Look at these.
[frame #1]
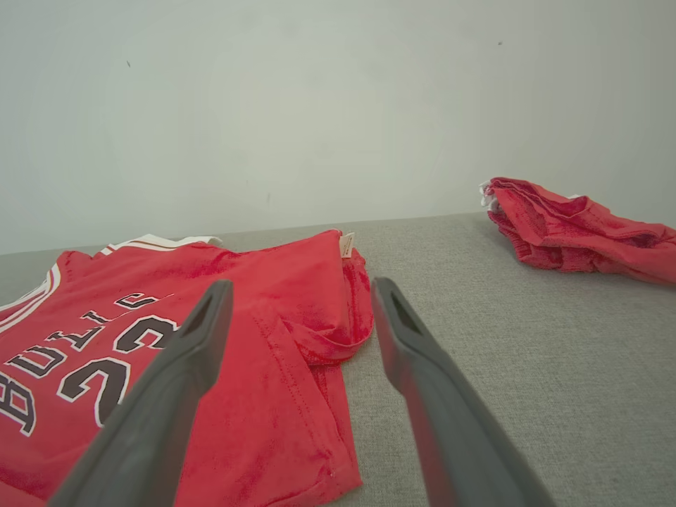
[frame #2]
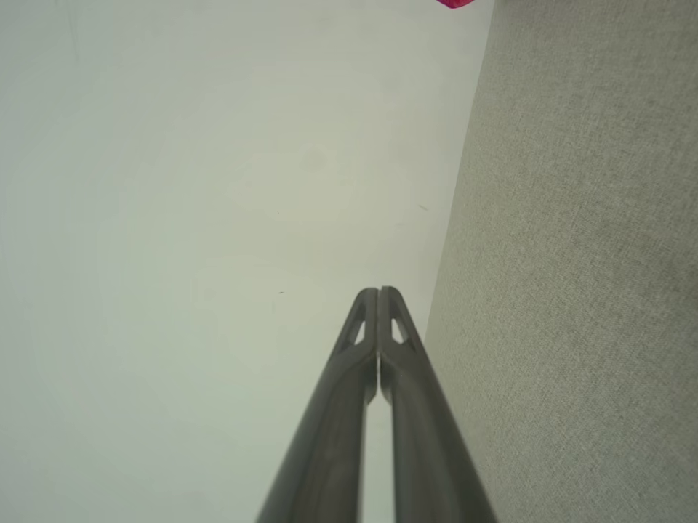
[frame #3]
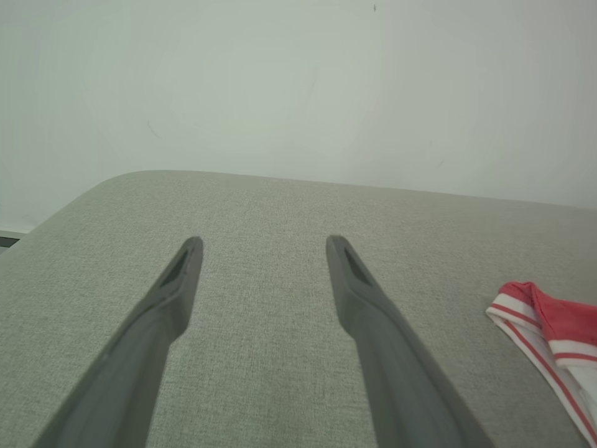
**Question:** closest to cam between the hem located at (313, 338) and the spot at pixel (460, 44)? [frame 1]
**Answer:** Between the hem located at (313, 338) and the spot at pixel (460, 44), the one more in the foreground is the hem located at (313, 338).

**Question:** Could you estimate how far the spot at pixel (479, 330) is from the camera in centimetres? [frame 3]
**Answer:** The picture puts the spot at pixel (479, 330) at a depth of 23.6 cm.

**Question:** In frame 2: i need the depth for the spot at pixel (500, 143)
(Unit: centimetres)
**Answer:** The camera's distance to the spot at pixel (500, 143) comes out to 29.4 cm.

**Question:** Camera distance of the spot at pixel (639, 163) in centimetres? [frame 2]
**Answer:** The spot at pixel (639, 163) has a depth from the camera of 14.4 cm.

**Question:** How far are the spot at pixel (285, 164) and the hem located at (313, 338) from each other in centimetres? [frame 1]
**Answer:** Between the spot at pixel (285, 164) and the hem located at (313, 338), the distance is 44.4 cm.

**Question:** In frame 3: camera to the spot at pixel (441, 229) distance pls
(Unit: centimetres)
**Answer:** From the lens, the spot at pixel (441, 229) is about 35.6 cm away.

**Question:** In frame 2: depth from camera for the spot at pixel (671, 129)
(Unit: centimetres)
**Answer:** Measured from the camera, the spot at pixel (671, 129) is 13.0 cm away.

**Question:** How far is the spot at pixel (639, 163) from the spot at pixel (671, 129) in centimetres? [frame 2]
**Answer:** distance from the spot at pixel (639, 163) to the spot at pixel (671, 129) is roughly 1.8 cm

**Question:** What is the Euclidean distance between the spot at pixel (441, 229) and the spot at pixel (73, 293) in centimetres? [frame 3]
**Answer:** The straight-line distance between the spot at pixel (441, 229) and the spot at pixel (73, 293) is 37.2 cm.

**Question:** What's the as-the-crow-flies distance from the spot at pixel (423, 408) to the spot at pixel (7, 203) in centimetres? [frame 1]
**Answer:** Going straight from the spot at pixel (423, 408) to the spot at pixel (7, 203) covers 90.4 cm.

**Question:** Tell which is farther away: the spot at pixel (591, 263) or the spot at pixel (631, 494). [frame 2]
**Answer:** Of the spot at pixel (591, 263) and the spot at pixel (631, 494), the more distant from the viewpoint is the spot at pixel (591, 263).

